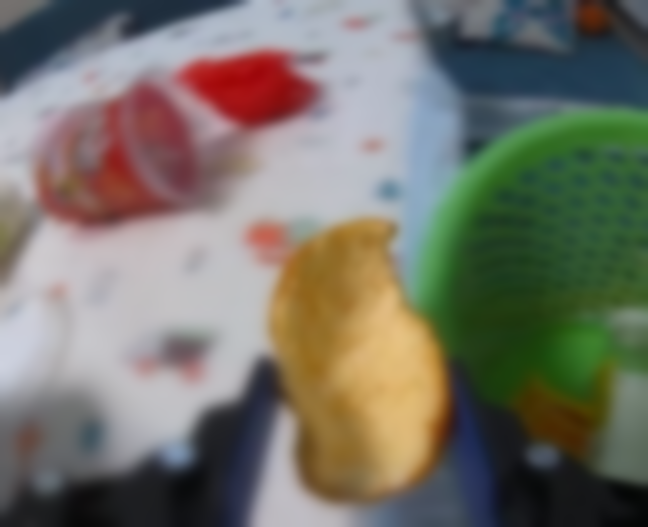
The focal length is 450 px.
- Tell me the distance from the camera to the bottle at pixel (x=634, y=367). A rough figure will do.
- 30 cm
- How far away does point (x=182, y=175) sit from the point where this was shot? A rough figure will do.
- 28 cm
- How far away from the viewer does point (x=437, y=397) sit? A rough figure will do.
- 11 cm
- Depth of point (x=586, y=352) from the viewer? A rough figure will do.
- 36 cm
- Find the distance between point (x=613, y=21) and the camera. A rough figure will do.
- 85 cm
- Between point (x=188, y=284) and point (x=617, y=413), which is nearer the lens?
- point (x=188, y=284)
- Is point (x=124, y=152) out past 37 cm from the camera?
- no
